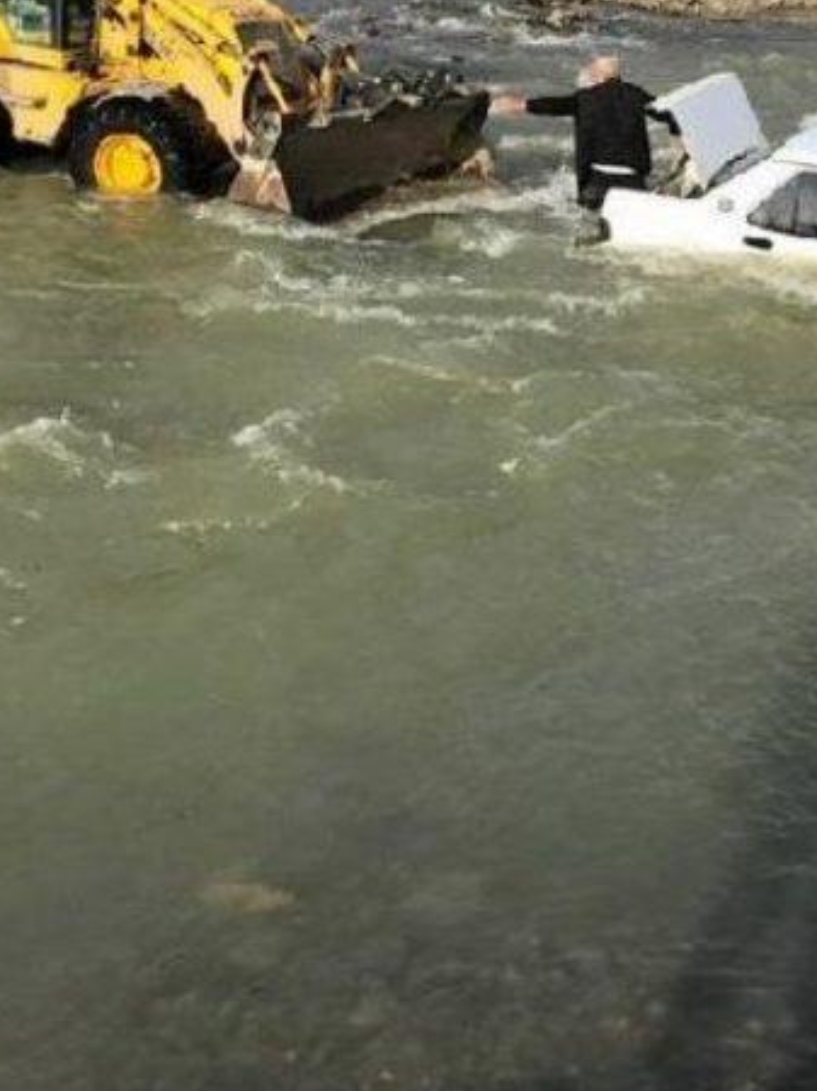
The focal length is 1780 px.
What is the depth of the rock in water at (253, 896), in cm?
553.9
